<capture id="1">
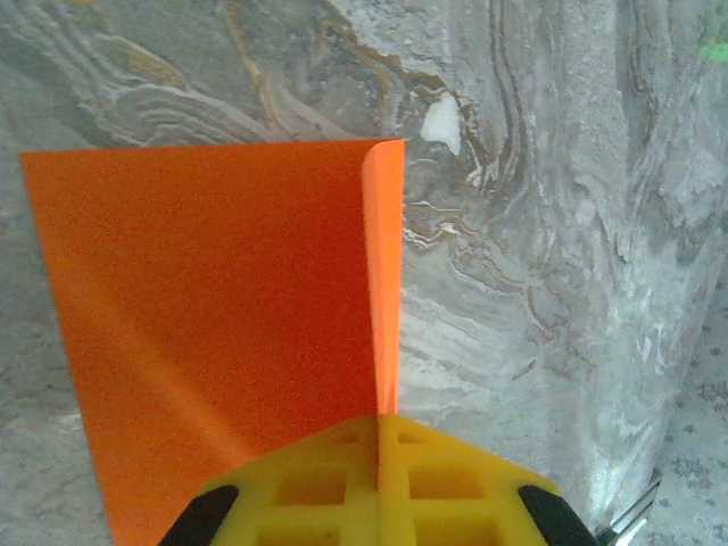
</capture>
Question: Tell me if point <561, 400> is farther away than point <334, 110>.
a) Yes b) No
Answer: a)

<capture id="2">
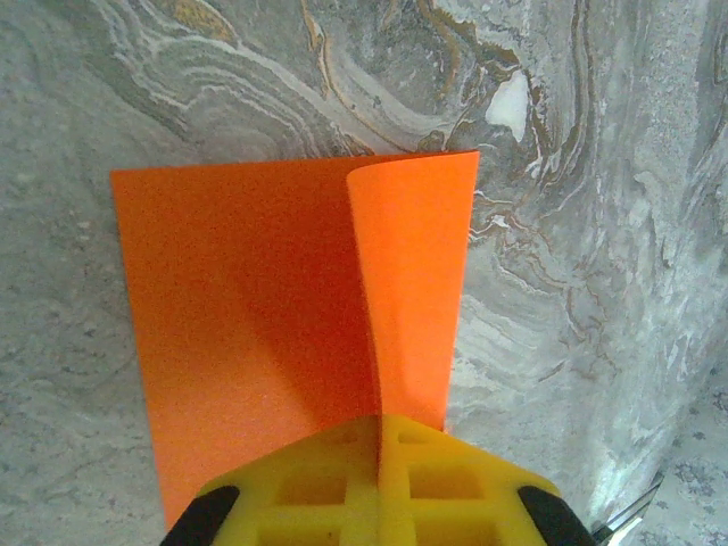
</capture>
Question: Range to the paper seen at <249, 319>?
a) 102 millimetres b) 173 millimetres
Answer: a)

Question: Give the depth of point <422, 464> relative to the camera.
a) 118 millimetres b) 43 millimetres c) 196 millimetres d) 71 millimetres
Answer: d)

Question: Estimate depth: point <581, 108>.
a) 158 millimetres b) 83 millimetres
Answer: a)

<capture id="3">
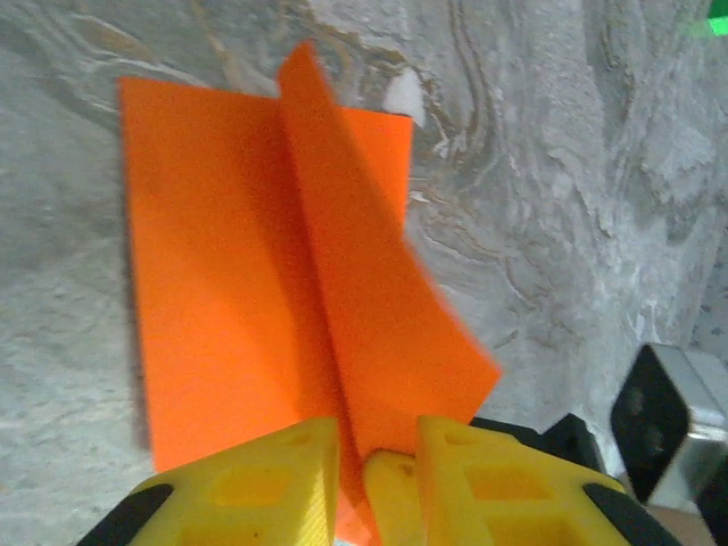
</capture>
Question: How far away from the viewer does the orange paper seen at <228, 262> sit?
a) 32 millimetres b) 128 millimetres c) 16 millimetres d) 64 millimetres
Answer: b)

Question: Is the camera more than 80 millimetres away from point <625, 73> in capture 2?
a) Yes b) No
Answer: a)

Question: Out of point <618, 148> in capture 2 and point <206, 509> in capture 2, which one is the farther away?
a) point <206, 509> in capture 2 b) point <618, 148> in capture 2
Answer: b)

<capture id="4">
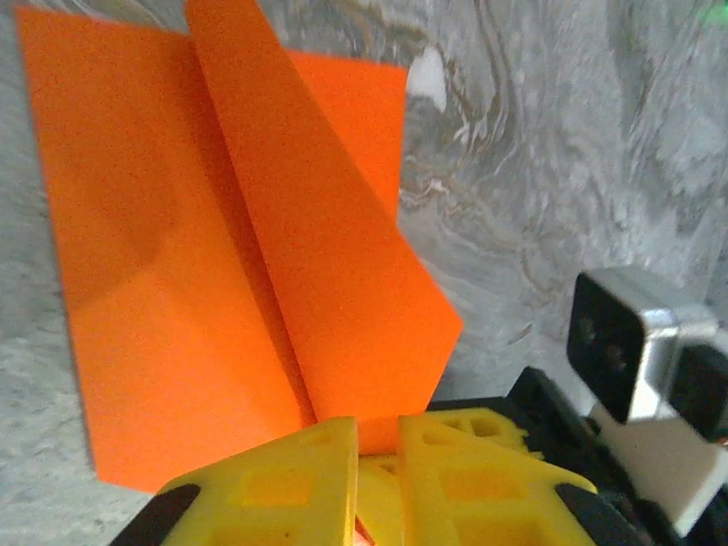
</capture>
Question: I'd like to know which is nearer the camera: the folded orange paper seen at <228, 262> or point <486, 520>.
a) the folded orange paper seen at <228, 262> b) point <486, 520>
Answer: b)

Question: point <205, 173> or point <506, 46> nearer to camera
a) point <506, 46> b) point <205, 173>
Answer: b)

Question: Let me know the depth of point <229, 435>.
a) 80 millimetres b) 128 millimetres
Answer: b)

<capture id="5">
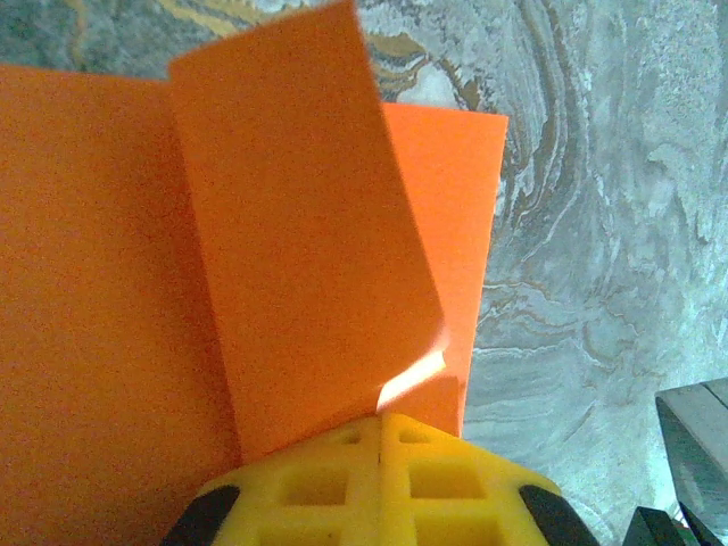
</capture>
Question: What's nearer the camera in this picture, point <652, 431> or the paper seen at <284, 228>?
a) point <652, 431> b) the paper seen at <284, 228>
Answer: b)

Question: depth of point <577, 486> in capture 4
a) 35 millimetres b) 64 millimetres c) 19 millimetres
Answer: b)

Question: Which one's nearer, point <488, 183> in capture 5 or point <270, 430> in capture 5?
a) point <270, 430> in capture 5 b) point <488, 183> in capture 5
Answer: a)

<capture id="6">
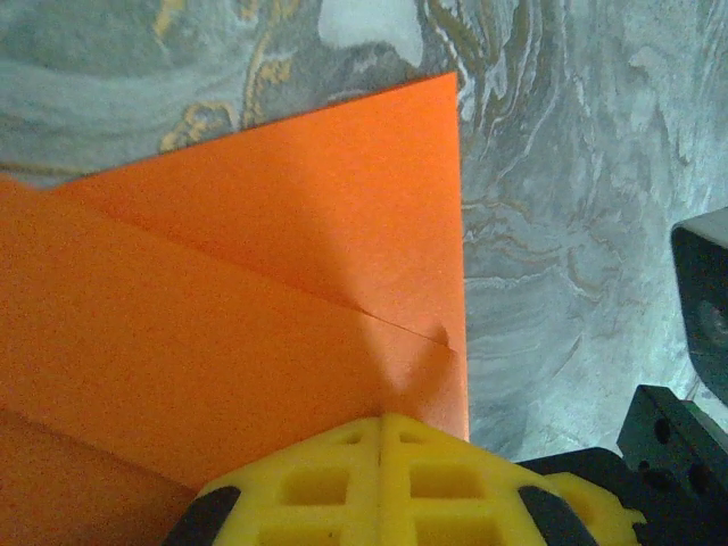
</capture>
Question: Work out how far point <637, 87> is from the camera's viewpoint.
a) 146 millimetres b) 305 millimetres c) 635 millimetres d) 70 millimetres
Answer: a)

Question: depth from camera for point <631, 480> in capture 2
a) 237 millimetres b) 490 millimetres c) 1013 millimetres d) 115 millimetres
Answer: b)

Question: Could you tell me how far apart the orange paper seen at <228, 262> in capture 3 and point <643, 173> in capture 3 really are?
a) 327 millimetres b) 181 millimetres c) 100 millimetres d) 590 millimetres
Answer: a)

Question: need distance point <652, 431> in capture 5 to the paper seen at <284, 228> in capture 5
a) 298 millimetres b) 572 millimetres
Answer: a)

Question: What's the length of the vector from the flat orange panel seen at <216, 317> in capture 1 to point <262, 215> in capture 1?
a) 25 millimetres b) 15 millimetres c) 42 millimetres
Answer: a)

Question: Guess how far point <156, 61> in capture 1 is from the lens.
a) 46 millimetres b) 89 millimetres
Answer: b)

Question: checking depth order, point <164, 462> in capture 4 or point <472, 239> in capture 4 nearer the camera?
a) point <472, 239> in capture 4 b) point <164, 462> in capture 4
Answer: b)

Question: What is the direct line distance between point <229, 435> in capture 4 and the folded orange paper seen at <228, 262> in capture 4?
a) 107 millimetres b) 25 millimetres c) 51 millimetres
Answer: c)

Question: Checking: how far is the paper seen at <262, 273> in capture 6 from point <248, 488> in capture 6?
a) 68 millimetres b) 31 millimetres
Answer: b)

